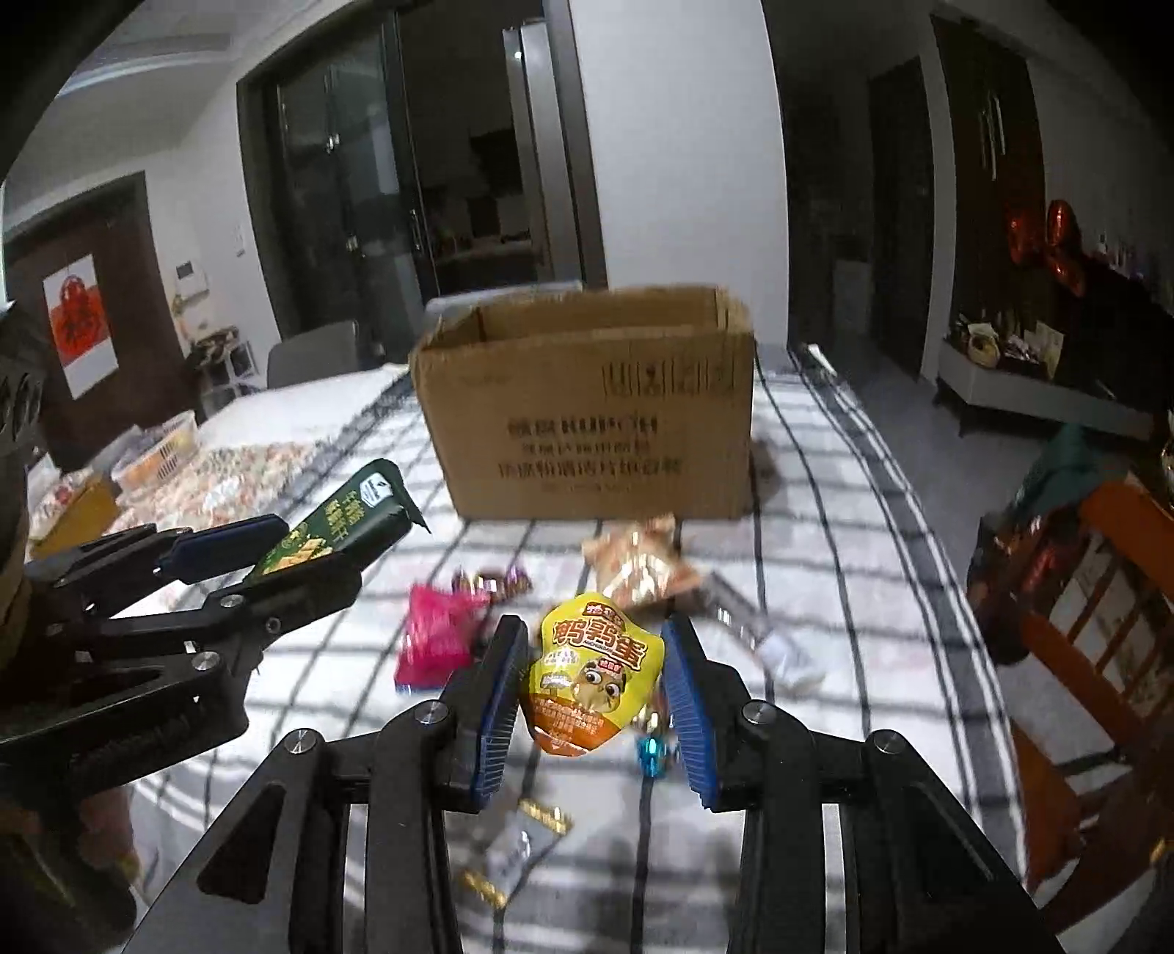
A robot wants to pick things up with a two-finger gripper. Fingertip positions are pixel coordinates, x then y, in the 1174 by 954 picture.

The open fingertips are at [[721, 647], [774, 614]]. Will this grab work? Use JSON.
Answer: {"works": true}

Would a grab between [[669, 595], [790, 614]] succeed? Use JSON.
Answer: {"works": false, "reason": "blocked"}

